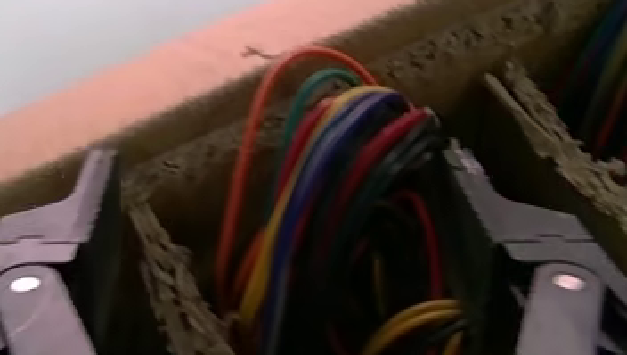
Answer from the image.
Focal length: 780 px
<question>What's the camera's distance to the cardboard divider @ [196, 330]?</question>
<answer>161 millimeters or so.</answer>
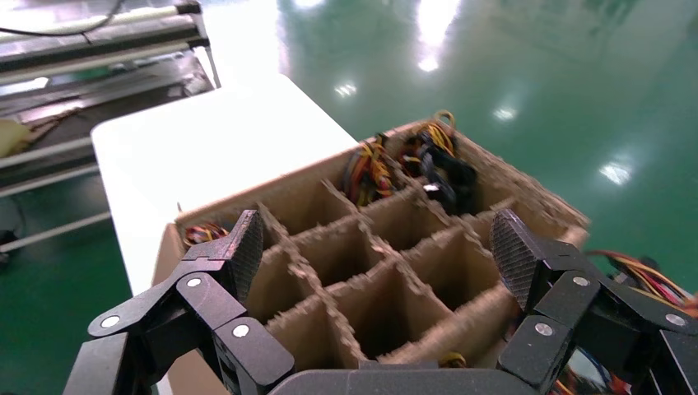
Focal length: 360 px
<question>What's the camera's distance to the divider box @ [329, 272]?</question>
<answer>449 millimeters or so.</answer>
